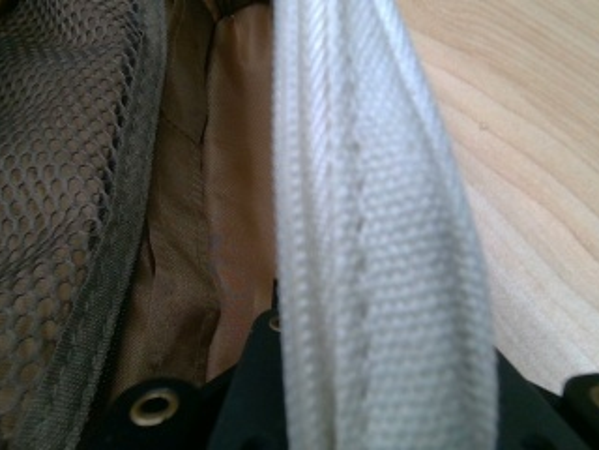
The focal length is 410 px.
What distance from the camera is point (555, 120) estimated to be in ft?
0.589

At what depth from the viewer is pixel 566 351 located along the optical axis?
0.454 feet

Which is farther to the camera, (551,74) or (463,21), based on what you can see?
(463,21)

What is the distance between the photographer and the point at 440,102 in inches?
7.57

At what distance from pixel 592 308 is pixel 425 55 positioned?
13.8 cm

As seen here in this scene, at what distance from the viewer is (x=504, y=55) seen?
0.200m

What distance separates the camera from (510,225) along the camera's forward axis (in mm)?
161

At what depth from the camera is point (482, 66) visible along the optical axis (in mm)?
198

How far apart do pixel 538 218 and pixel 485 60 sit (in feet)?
0.287

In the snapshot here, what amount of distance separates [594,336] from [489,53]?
0.139 meters

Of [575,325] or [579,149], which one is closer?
[575,325]

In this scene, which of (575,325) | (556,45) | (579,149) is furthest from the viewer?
(556,45)

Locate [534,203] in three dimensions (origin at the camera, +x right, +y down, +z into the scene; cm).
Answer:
(9.5, -0.9, 16.4)

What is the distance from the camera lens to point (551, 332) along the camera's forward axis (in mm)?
142

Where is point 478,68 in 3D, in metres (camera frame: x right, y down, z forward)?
(0.088, -0.077, 0.198)

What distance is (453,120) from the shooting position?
0.611 feet

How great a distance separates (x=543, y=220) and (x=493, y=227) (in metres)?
0.020
